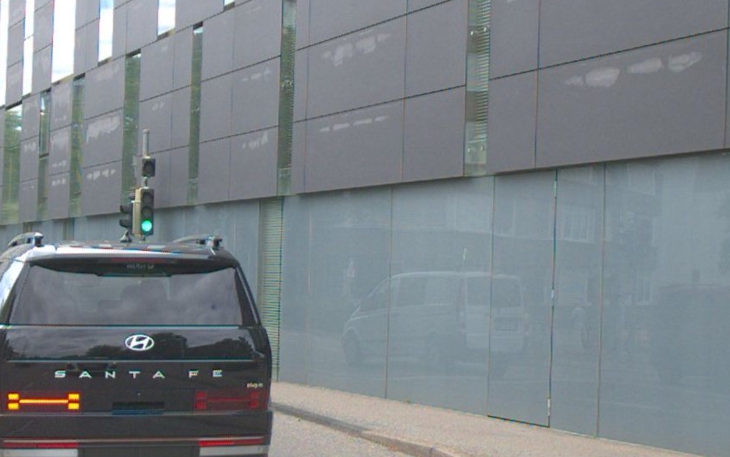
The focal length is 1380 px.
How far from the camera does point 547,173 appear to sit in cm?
1596

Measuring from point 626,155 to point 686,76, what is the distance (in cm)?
117

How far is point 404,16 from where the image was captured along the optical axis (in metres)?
18.8

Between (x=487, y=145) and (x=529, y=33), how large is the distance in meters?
1.47

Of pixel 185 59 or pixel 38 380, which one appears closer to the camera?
pixel 38 380

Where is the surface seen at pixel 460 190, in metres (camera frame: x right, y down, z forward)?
(1.17, -0.45, 17.52)

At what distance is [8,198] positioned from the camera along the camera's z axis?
38.8 meters

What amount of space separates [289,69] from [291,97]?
1.45 ft

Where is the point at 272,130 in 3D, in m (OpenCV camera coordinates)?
(-1.51, -1.52, 22.40)

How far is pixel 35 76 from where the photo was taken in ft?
118

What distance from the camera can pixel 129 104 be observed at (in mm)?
29185

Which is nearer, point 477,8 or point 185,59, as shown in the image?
point 477,8

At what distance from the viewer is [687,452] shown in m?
13.4

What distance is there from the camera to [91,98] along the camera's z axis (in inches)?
1234

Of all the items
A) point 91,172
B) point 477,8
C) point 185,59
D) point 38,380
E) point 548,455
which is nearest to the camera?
point 38,380

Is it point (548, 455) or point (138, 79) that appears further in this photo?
point (138, 79)

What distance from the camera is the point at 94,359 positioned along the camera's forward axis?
7445 mm

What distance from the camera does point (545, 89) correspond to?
15.9 metres

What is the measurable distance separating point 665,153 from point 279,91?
918cm

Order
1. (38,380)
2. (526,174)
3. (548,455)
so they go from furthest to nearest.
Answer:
(526,174), (548,455), (38,380)

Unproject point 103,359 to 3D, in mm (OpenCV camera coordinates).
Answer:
(-1425, 678, 7446)

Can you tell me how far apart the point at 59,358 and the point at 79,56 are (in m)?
26.0

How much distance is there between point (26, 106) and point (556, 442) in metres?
26.2
